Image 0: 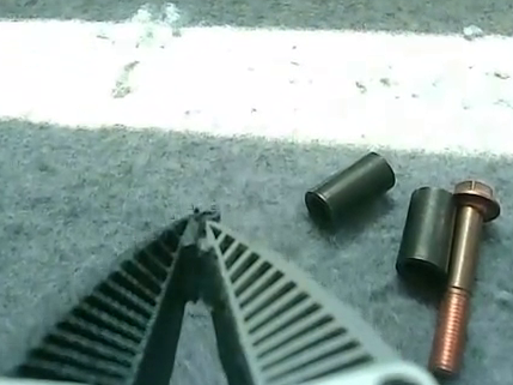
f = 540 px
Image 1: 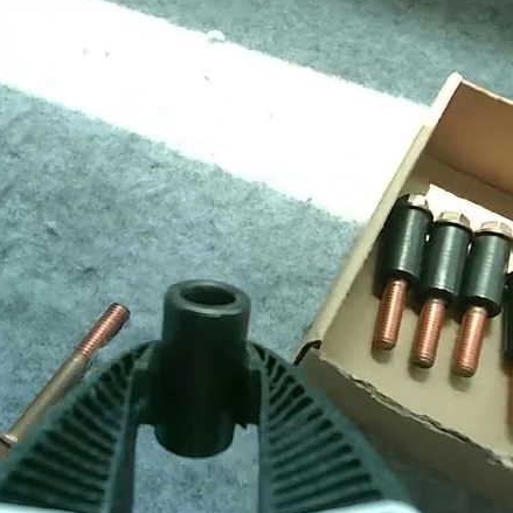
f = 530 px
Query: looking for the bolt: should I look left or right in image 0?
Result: Right
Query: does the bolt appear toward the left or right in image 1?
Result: Left
